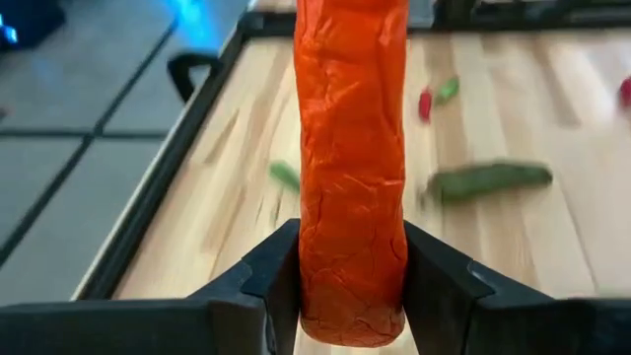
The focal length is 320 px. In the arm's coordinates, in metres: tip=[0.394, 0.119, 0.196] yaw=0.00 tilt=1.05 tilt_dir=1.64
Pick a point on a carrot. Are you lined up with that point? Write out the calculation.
Carrot: pixel (349, 37)
Where the gripper would land if it went straight down: (348, 236)
Error right in the picture ~ 0.004 m
Error up in the picture ~ 0.015 m
Picture right, in the arm's axes = (cos(yaw), sin(yaw)) = (cos(0.00), sin(0.00)) = (1.000, 0.000)
Picture up, in the arm's axes = (-sin(yaw), cos(yaw)) = (0.000, 1.000)
Move = error right * picture right + error up * picture up = 0.004 * (1.000, 0.000) + 0.015 * (0.000, 1.000) = (0.004, 0.015) m
New position = tip + move = (0.394, 0.119) + (0.004, 0.015) = (0.398, 0.134) m
Distance to move = sqrt(0.004**2 + 0.015**2) = 0.016 m
Lined up (within 0.02 m)? 0.016 < 0.02, so yes
